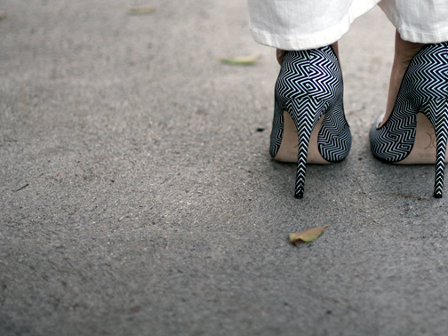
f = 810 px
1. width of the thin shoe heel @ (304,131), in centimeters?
about 1.4 centimeters
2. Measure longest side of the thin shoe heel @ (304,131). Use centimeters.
about 10.4 centimeters
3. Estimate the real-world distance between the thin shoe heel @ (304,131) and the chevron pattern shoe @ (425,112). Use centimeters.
about 12.9 centimeters
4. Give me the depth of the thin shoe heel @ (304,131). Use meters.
about 0.849 meters
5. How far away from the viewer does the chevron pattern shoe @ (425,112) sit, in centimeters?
about 86.0 centimeters
